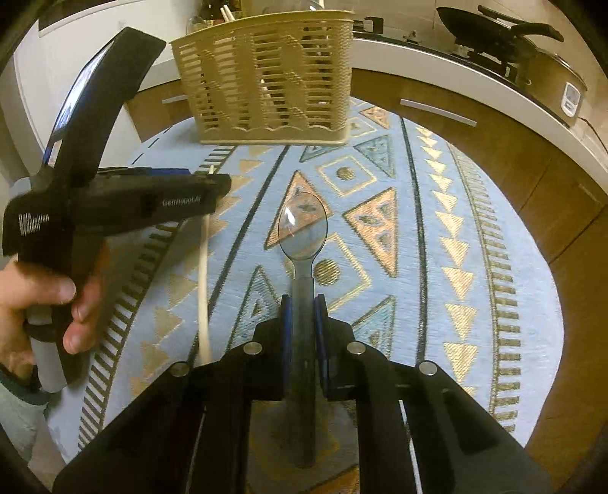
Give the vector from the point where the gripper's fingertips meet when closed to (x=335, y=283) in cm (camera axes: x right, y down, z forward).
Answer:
(1.9, -1.4, 1.6)

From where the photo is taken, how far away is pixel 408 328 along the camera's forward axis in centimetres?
12.5

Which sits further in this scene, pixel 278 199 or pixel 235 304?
pixel 278 199

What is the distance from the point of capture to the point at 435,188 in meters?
0.190

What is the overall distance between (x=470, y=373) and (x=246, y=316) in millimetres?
146

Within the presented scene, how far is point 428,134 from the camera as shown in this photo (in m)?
0.246

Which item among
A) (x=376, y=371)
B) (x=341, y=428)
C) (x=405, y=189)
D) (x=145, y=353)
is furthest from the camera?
(x=405, y=189)

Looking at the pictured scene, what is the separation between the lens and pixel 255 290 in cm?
14.5

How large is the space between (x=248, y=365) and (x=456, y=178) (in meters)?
0.247

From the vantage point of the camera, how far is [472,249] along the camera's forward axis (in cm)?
15.1

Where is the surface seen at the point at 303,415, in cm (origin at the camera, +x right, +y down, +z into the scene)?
(0.0, 8.7, 9.9)

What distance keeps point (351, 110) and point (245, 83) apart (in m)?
0.162

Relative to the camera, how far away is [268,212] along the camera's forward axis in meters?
0.181

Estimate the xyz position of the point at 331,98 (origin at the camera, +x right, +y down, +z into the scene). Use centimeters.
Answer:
(2.6, -14.0, 18.6)

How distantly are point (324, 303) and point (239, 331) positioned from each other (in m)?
0.057

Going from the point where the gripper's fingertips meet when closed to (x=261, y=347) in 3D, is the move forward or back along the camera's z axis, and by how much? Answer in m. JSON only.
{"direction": "back", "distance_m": 0.050}

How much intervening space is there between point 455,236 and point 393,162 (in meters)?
0.098

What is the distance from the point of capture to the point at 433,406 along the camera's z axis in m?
0.048

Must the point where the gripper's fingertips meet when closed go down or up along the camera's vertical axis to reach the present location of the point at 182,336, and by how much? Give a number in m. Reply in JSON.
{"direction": "down", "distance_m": 0.019}

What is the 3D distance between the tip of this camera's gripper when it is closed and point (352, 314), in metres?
0.028

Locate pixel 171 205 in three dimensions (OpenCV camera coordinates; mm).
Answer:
(-66, -21, 102)

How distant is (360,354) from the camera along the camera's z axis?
7.5 cm

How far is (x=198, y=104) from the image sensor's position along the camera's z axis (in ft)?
0.682

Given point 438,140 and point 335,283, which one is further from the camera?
point 438,140

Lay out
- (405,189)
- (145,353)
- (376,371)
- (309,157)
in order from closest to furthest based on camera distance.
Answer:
(376,371) → (145,353) → (405,189) → (309,157)

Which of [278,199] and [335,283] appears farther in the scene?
[278,199]

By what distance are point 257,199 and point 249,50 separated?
0.141 m
